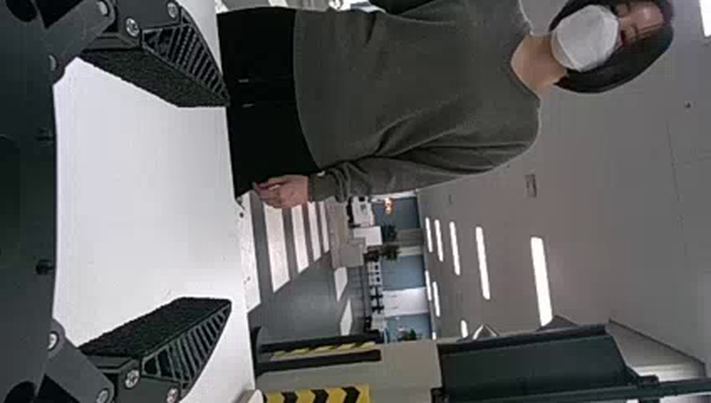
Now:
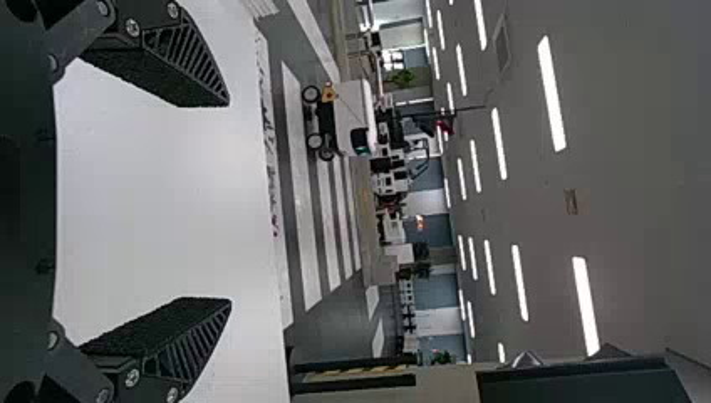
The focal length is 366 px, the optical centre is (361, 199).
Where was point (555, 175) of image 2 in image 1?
[517, 159]
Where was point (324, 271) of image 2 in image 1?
[292, 252]
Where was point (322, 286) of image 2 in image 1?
[290, 267]
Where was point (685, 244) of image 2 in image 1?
[629, 224]
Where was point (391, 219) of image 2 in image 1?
[360, 202]
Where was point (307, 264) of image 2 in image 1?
[275, 245]
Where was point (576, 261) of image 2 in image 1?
[534, 241]
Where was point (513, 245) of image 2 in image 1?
[477, 227]
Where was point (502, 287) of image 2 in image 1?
[466, 268]
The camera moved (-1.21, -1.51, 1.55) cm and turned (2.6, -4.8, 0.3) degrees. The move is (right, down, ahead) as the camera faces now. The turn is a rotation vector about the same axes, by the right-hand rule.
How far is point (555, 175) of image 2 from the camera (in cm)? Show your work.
Same point in image 1: (517, 159)
Lens distortion: small
Corrected for the turn = (517, 159) rotated by (-2.6, 4.8, -0.3) degrees = (554, 174)
Disparity in x = 554 - 555 = -1 px, too small to triangulate
Estimated depth ≈ 417.9 cm
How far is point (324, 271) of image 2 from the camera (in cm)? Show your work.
Same point in image 1: (292, 252)
Lens distortion: small
Corrected for the turn = (292, 252) rotated by (-2.6, 4.8, -0.3) degrees = (323, 269)
Disparity in y = 269 - 271 = -2 px, too small to triangulate
Estimated depth ≈ 387.3 cm
